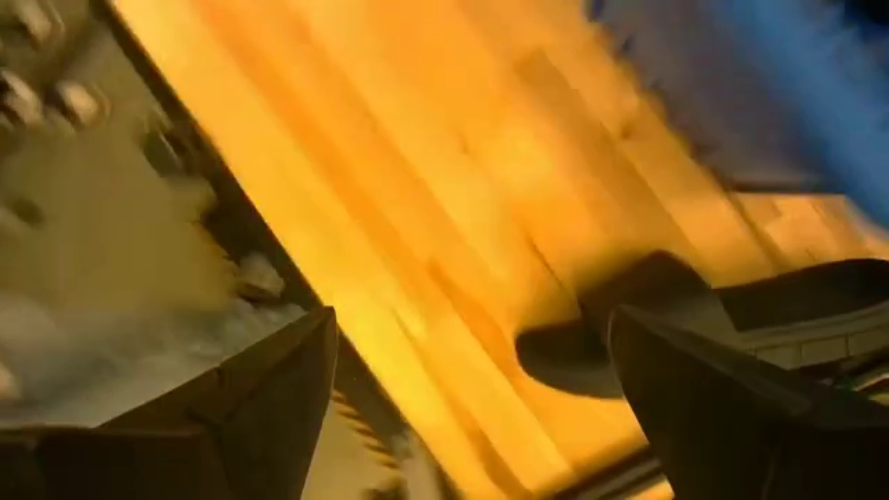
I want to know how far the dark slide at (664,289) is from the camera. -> 27.3 centimetres
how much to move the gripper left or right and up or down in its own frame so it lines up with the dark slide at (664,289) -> 12.2 centimetres to the right and 6.4 centimetres down
